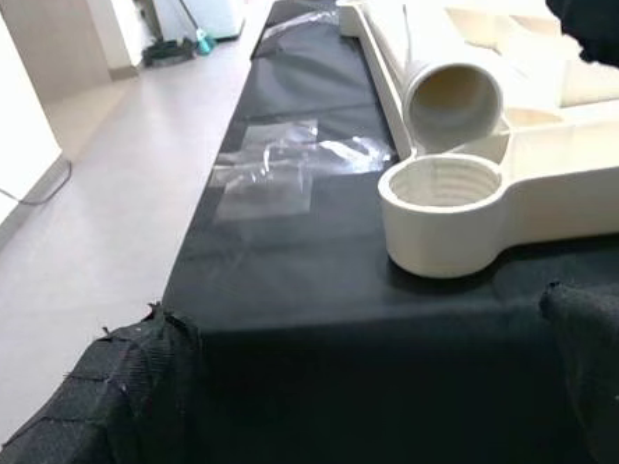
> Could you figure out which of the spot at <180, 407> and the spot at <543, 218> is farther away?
The spot at <543, 218>
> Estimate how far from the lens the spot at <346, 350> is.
About 22.7 cm
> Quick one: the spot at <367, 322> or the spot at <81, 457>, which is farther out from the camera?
The spot at <367, 322>
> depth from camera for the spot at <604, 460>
About 8.1 cm
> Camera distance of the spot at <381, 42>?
About 49.3 cm
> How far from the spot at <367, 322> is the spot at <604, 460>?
About 15.6 cm
